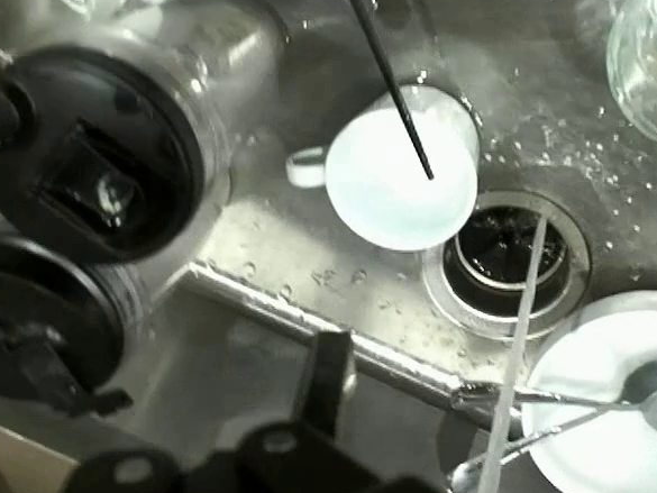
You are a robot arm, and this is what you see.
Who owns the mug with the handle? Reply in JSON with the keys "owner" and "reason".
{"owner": null, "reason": "The photo doesn't show who owns the mug."}
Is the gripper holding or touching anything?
I can't tell for sure, as the gripper is dark and only partly in view at the bottom, but nothing is clearly held in it.
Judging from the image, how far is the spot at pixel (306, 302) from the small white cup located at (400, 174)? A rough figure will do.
0.17 meters
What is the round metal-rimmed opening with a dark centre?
It is the drain of a sink.
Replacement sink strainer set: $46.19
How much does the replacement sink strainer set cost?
$46.19
